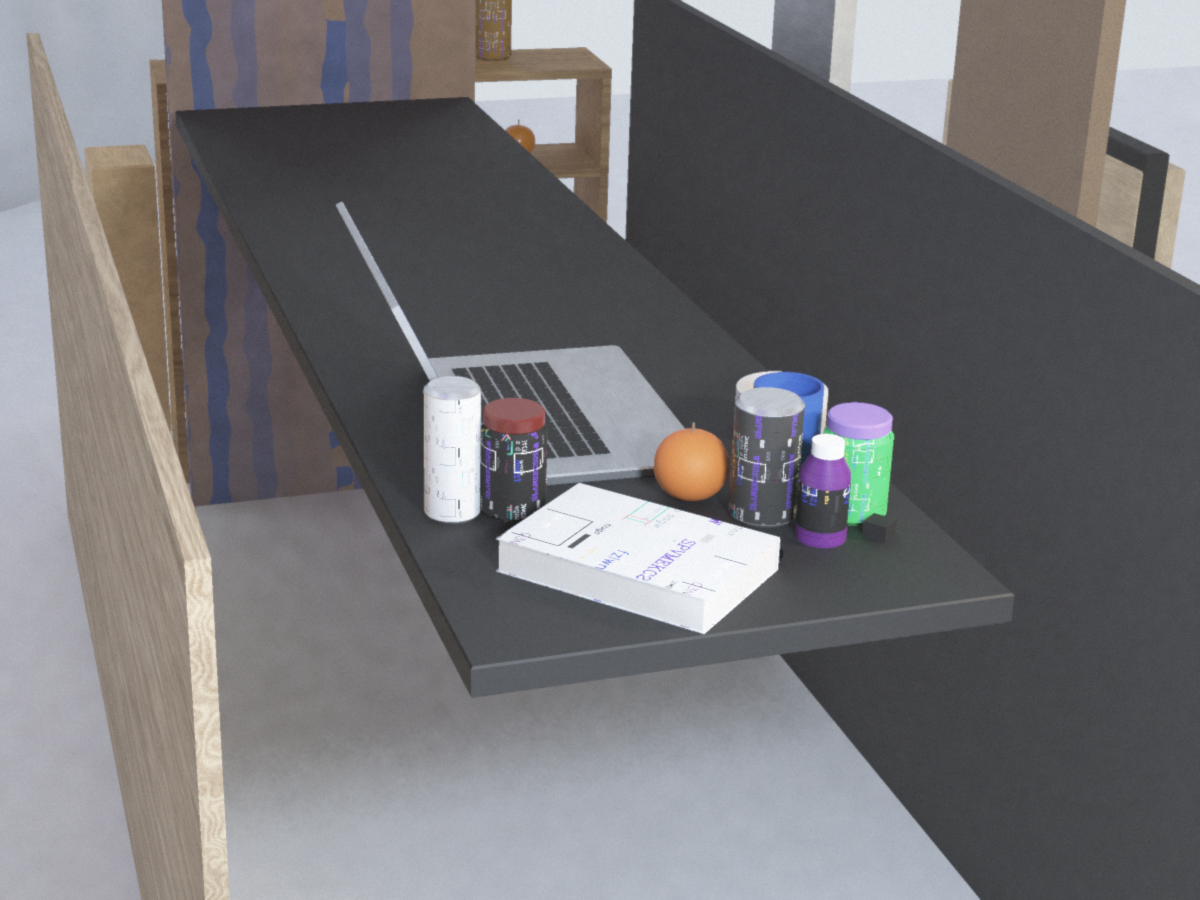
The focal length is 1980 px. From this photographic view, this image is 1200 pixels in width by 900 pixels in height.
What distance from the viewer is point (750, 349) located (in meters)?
3.147

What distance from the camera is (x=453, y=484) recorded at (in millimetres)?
1865

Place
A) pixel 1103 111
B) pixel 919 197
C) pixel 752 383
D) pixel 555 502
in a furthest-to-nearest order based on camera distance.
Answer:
pixel 1103 111
pixel 919 197
pixel 752 383
pixel 555 502

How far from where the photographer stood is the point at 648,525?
182.0 cm

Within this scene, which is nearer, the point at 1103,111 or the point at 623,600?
the point at 623,600

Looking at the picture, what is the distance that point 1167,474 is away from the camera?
2.076 m

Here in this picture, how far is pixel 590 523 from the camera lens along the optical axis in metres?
1.820

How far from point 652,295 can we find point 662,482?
2.054ft

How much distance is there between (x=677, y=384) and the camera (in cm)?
223.6

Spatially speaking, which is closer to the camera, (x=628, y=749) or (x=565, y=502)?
(x=565, y=502)

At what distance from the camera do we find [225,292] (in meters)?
3.459

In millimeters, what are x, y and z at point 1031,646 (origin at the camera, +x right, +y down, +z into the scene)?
(520, 237, 2385)

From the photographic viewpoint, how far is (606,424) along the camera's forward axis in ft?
6.863

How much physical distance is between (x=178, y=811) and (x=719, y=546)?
54.9cm

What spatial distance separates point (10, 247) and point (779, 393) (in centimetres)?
349.2

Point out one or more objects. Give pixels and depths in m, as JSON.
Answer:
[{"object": "bottle", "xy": [824, 494], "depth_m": 1.841}]

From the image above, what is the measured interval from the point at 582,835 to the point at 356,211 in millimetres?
928

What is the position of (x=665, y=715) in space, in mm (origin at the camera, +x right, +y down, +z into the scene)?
(98, 399, 2979)
